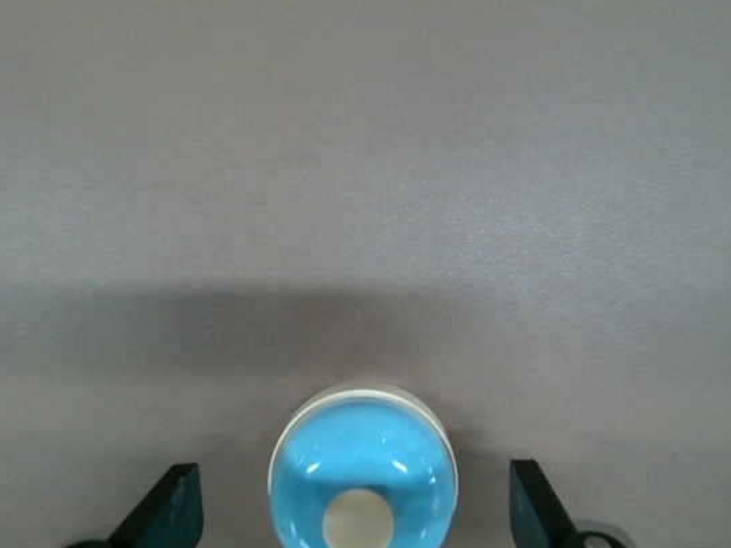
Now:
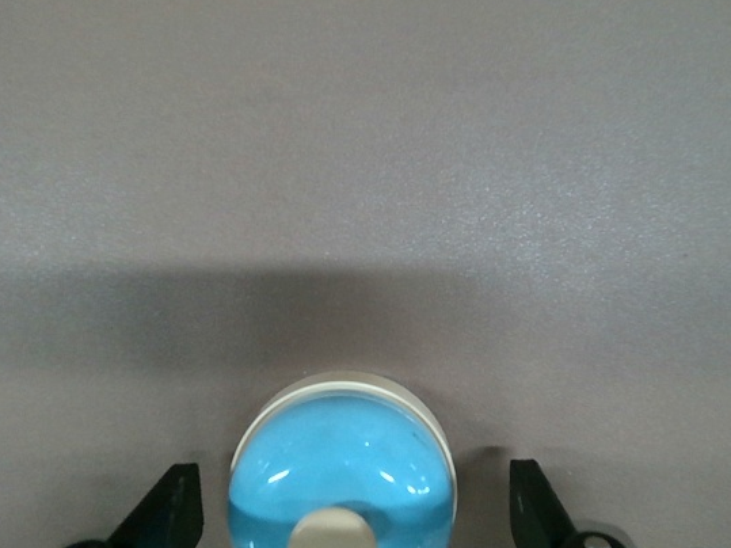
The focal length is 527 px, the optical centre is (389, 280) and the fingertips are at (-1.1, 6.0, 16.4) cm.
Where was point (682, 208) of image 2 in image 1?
[645, 246]
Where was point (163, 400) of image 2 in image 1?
[191, 400]
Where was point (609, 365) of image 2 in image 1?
[585, 377]
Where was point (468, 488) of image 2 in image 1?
[468, 480]
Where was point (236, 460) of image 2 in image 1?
[276, 454]
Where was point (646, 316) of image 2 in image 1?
[615, 336]
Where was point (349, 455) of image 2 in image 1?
[369, 449]
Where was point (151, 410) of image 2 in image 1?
[180, 408]
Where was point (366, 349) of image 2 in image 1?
[382, 362]
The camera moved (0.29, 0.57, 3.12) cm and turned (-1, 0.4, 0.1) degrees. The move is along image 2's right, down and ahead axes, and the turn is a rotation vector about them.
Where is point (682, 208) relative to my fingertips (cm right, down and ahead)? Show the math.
Same point in image 1: (645, 246)
Lens distortion: small
With the camera's turn undone = (645, 246) rotated by (1, -0.4, -0.1) degrees = (641, 236)
Shift in x = 641 - 682 = -41 px
Pixels from centre = 641 - 389 = 252 px
Depth = (focal length * move right - pixels from centre * move ahead) / shift = (527 * 0.29 - 252 * 3.12) / (-41) = (152.83 - 786.24) / (-41) = -633.41 / (-41) = 15.4 cm
Right of the camera = (x - centre x) * depth / focal length = (682 - 389) * 15.4 / 527 = 8.6 cm
Down from the camera = (y - centre y) * depth / focal length = (208 - 280) * 15.4 / 527 = -2.1 cm
Offset = (right, down, depth) - fingertips = (8.6, -2.1, 15.4) - (-1.1, 6.0, 16.4) = (9.7, -8.1, -1.0) cm
Between the fingers? no
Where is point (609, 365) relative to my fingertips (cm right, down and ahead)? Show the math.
Same point in image 1: (585, 377)
Lens distortion: small
With the camera's turn undone = (585, 377) rotated by (1, -0.4, -0.1) degrees = (580, 367)
Shift in x = 580 - 609 = -29 px
Pixels from centre = 580 - 389 = 191 px
Depth = (focal length * move right - pixels from centre * move ahead) / shift = (527 * 0.29 - 191 * 3.12) / (-29) = (152.83 - 595.92) / (-29) = -443.09 / (-29) = 15.3 cm
Right of the camera = (x - centre x) * depth / focal length = (609 - 389) * 15.3 / 527 = 6.4 cm
Down from the camera = (y - centre y) * depth / focal length = (365 - 280) * 15.3 / 527 = 2.5 cm
Offset = (right, down, depth) - fingertips = (6.4, 2.5, 15.3) - (-1.1, 6.0, 16.4) = (7.5, -3.5, -1.1) cm
Between the fingers? no
